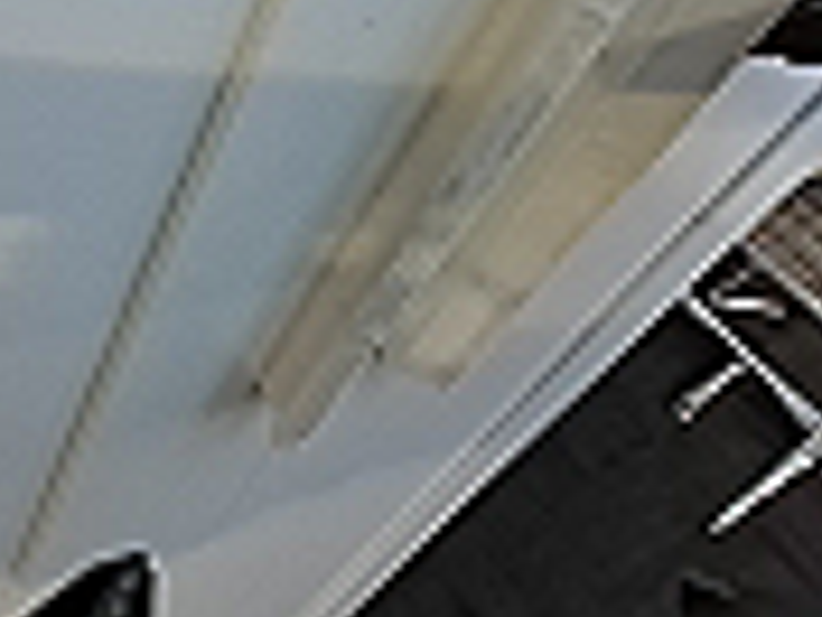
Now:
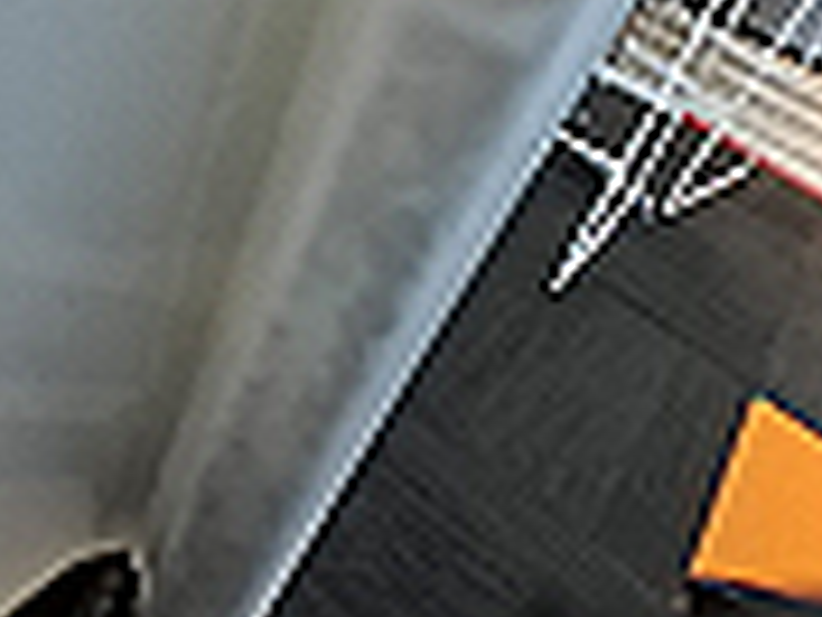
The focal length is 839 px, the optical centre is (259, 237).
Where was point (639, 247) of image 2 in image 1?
[816, 509]
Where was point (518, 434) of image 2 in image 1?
out of view
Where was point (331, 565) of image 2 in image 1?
out of view
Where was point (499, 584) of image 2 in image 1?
out of view
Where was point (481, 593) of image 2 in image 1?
out of view
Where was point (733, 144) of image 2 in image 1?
out of view
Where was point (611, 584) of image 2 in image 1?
out of view
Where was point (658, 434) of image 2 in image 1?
out of view
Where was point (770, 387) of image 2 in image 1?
out of view
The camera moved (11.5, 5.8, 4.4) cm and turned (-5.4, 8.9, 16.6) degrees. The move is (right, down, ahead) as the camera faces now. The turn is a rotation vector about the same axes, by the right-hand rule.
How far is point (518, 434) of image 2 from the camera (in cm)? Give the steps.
Match in image 1: out of view, so can't triangulate
Depth ≈ 145.1 cm
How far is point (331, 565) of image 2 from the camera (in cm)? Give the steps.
Match in image 1: out of view, so can't triangulate
Depth ≈ 119.1 cm
